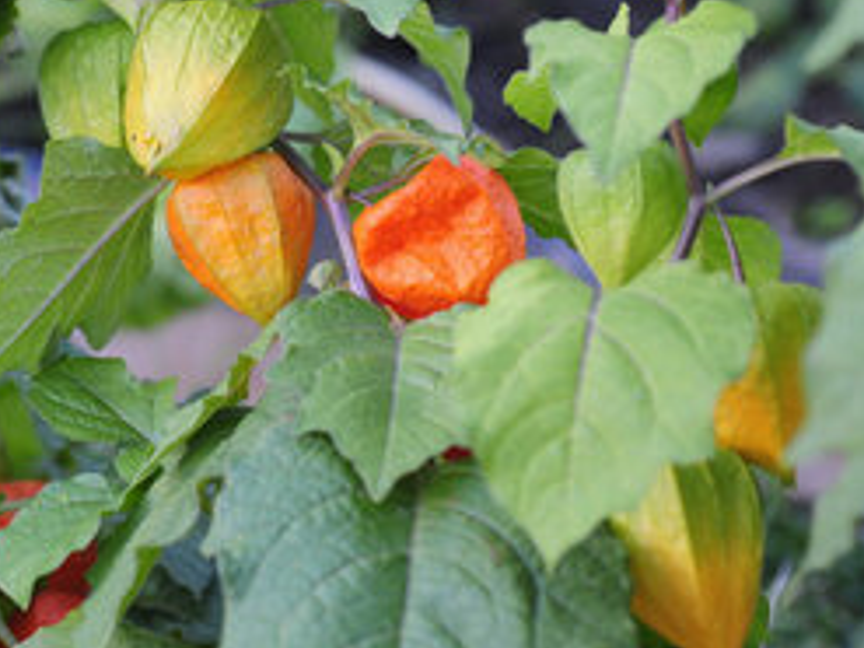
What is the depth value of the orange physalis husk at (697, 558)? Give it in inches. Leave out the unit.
21.1
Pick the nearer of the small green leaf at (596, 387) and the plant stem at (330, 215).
small green leaf
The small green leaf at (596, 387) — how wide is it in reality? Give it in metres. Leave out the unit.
0.062
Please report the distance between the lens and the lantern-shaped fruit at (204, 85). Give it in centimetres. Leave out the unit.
59.6
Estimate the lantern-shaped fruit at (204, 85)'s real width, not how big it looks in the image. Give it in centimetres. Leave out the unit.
4.0
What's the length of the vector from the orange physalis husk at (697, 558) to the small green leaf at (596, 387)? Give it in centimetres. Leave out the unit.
5.3
